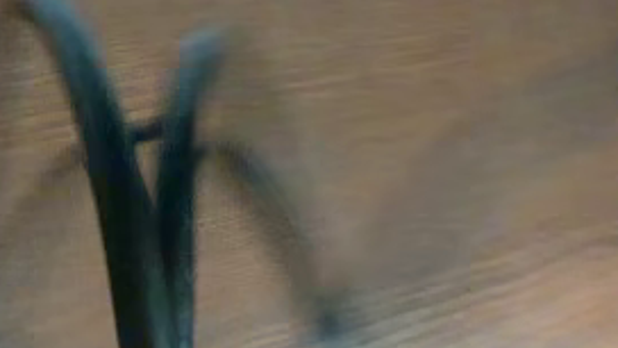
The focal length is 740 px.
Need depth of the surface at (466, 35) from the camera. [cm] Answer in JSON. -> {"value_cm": 62.1}
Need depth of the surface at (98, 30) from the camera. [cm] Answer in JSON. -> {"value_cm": 42.6}
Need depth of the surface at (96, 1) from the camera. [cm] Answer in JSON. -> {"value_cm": 43.2}
